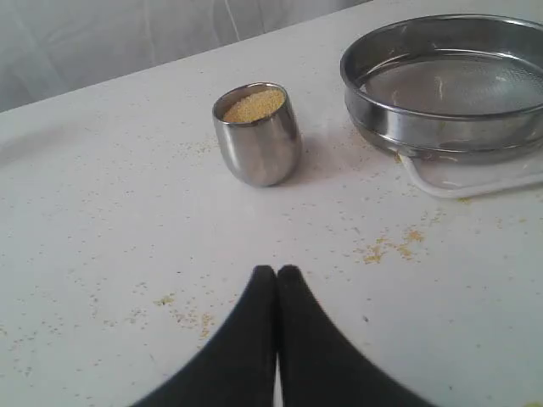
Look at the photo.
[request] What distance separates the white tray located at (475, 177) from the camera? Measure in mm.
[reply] 339 millimeters, roughly.
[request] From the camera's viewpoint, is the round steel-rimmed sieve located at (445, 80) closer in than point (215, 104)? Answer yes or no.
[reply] No
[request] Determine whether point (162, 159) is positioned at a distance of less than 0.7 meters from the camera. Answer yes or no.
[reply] Yes
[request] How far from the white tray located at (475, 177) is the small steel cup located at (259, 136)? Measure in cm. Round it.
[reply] roughly 18 centimeters
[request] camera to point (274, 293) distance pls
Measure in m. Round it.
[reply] It's 0.10 meters away.
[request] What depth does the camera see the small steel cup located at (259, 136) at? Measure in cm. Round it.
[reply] Roughly 33 centimeters.
